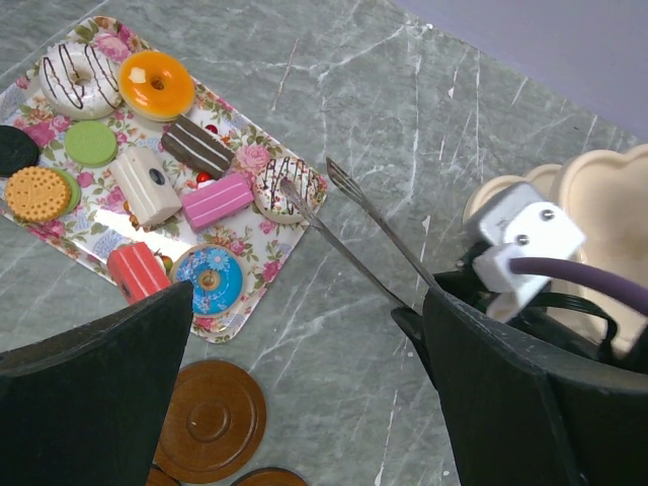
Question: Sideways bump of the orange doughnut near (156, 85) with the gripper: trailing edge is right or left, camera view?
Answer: right

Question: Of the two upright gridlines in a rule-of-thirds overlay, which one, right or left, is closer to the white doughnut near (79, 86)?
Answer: left

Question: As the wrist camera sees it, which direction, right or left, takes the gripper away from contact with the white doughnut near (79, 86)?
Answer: right

